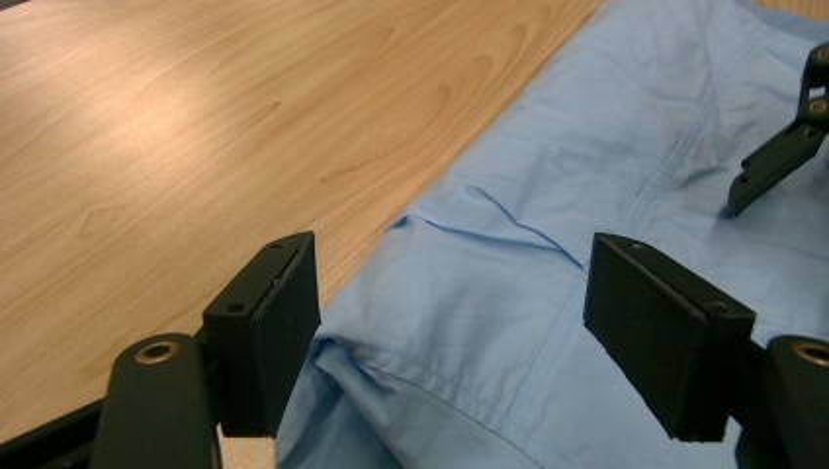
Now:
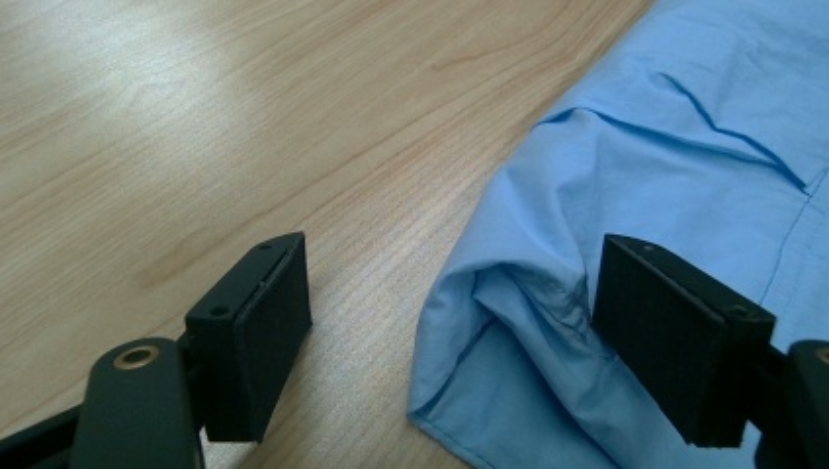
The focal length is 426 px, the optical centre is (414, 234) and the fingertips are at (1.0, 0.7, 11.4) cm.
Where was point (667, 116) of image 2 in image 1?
[477, 219]
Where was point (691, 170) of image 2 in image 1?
[497, 259]
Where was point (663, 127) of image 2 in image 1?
[473, 229]
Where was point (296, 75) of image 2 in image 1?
[213, 194]
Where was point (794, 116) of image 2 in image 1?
[583, 207]
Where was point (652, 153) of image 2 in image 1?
[467, 247]
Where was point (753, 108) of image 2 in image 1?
[551, 204]
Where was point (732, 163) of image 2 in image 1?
[530, 250]
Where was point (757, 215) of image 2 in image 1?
[546, 290]
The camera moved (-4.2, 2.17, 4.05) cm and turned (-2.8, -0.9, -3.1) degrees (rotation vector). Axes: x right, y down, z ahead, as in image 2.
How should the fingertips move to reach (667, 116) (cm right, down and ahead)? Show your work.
In image 1: (477, 219)
Lens distortion: small
Without the rotation = (477, 219) rotated by (2.8, 0.9, 3.1) degrees = (485, 202)
Shift in x = 485 - 667 = -182 px
Pixels from centre = 485 - 414 = 71 px
Depth = (focal length * move right - pixels from centre * move ahead) / shift = (426 * (-4.2) - 71 * 4.05) / (-182) = (-1789.2 - 287.55) / (-182) = -2076.75 / (-182) = 11.4 cm
Right of the camera = (x - centre x) * depth / focal length = (667 - 414) * 11.4 / 426 = 6.8 cm
Down from the camera = (y - centre y) * depth / focal length = (116 - 234) * 11.4 / 426 = -3.2 cm
Offset = (right, down, depth) - fingertips = (6.8, -3.2, 11.4) - (1.0, 0.7, 11.4) = (5.8, -3.9, 0.0) cm
Between the fingers? no
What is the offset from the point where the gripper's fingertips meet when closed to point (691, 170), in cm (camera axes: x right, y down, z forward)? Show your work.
In image 1: (497, 259)
Lens distortion: small
Without the rotation = (497, 259) rotated by (2.8, 0.9, 3.1) degrees = (503, 243)
Shift in x = 503 - 691 = -188 px
Pixels from centre = 503 - 414 = 89 px
Depth = (focal length * move right - pixels from centre * move ahead) / shift = (426 * (-4.2) - 89 * 4.05) / (-188) = (-1789.2 - 360.45) / (-188) = -2149.65 / (-188) = 11.4 cm
Right of the camera = (x - centre x) * depth / focal length = (691 - 414) * 11.4 / 426 = 7.4 cm
Down from the camera = (y - centre y) * depth / focal length = (170 - 234) * 11.4 / 426 = -1.7 cm
Offset = (right, down, depth) - fingertips = (7.4, -1.7, 11.4) - (1.0, 0.7, 11.4) = (6.4, -2.4, 0.0) cm
Between the fingers? no
